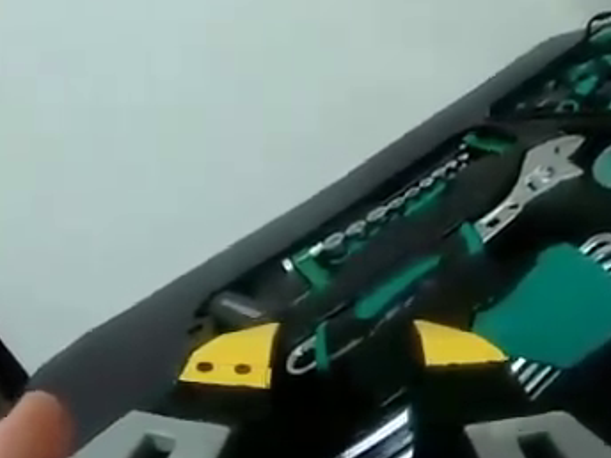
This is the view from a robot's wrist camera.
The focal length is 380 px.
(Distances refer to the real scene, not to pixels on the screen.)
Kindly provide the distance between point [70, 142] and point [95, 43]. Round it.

roughly 14 centimetres

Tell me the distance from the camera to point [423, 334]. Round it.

That's 10 centimetres.

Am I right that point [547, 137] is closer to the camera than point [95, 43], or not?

Yep.

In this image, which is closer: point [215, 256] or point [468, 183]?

point [468, 183]

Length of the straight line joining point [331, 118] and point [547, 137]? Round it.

Estimated: 36 centimetres.

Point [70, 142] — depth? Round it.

I'd say 43 centimetres.

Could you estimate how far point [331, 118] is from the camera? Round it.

The depth is 52 centimetres.

